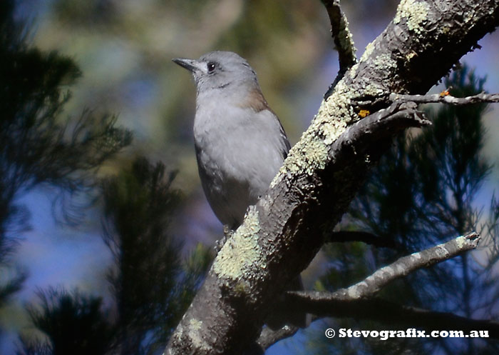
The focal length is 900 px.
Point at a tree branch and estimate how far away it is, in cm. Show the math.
Position in the image: (409, 266)
Opposite edges: (286, 293), (479, 236)
Span in the image = √((479 − 286)² + (293 − 236)²) = 201 px
Physical span ≈ 16.5 cm
Distance = focal length × physical span ÷ span in the image = 900 × 16.5 ÷ 201 = 73.9 cm
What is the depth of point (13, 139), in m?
0.813
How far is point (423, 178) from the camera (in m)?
0.851
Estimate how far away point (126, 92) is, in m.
1.041
